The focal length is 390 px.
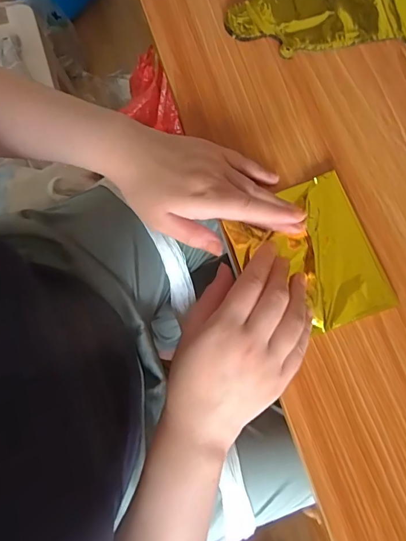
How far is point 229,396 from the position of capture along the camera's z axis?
307 mm

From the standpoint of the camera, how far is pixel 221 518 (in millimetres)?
516

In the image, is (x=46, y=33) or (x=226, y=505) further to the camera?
(x=46, y=33)

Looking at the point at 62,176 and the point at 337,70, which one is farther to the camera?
the point at 62,176

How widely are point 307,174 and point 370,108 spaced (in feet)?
0.302

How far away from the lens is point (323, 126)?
35.0 centimetres

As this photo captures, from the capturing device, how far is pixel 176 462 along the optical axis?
317 mm

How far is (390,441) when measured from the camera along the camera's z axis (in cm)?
33.0

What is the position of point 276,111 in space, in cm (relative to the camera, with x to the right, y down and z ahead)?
(7.1, -15.4, 35.5)

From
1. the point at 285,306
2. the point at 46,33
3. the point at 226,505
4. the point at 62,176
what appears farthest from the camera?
the point at 46,33

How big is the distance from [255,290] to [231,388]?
0.071 metres

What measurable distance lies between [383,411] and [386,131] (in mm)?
241

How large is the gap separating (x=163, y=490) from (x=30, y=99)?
32.6cm

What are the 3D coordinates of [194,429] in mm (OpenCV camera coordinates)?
(-5, 110, 312)

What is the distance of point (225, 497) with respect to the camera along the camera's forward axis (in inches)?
19.85

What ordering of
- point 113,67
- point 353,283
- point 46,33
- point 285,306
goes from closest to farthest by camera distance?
point 285,306
point 353,283
point 46,33
point 113,67

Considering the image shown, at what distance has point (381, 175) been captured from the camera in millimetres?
348

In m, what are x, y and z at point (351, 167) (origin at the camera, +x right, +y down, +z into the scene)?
(0.138, -0.097, 0.350)

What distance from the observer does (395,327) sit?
338 mm

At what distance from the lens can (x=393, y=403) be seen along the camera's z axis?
331mm

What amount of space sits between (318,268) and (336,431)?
125 mm

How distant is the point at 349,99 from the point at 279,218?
15.7 centimetres

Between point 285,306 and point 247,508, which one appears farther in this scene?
point 247,508
